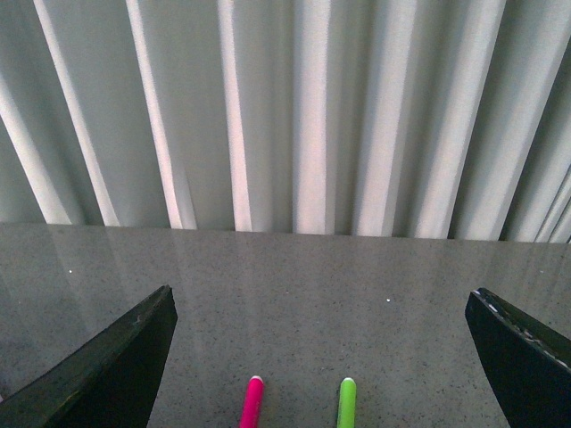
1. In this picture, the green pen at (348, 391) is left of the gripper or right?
right
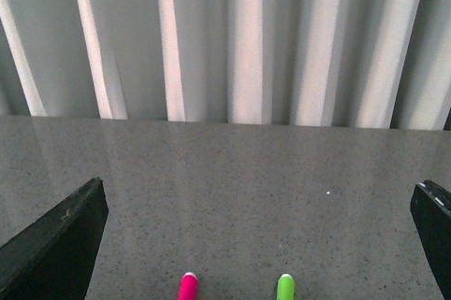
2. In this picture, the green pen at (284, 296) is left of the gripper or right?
right
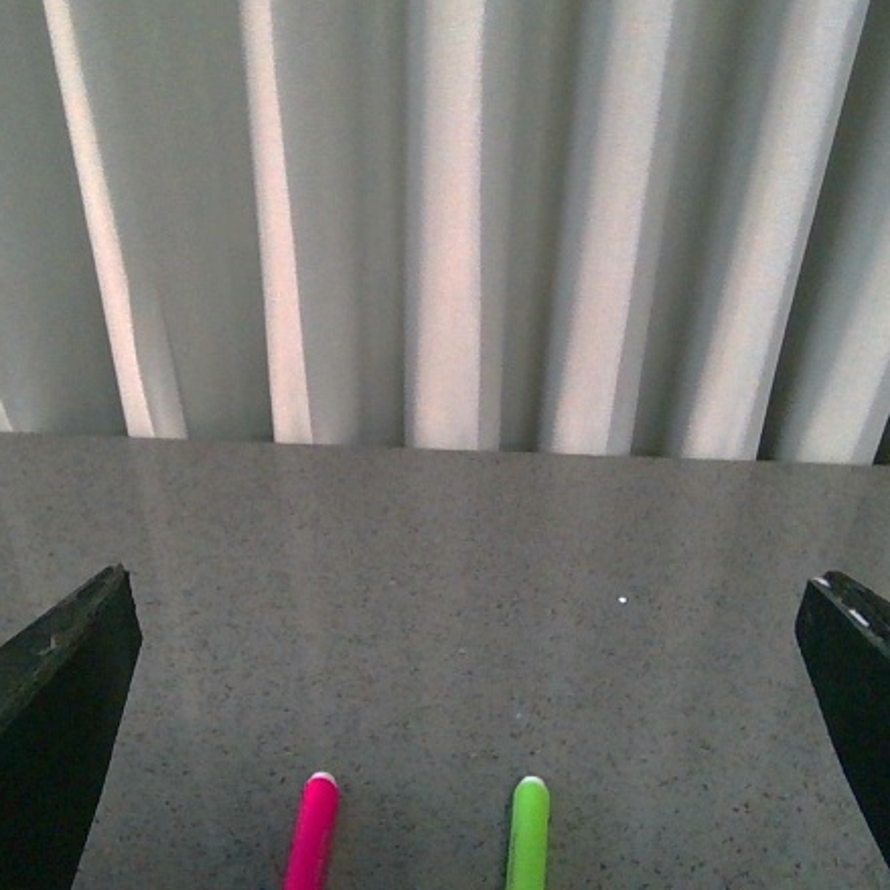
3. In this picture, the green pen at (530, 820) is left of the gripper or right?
right
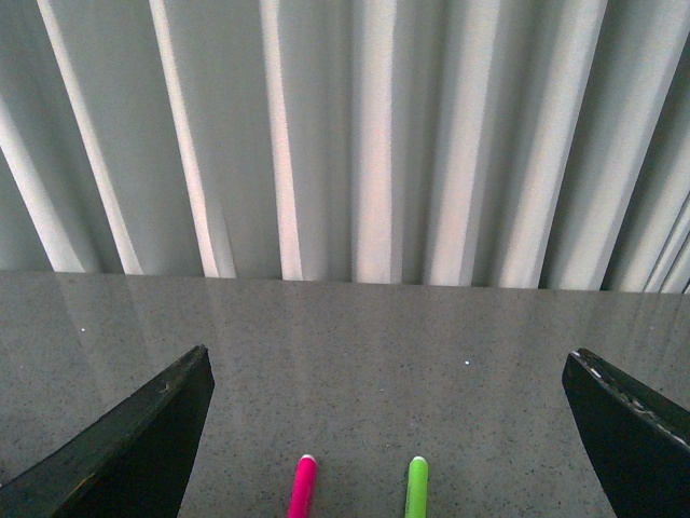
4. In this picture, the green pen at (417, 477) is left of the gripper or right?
right
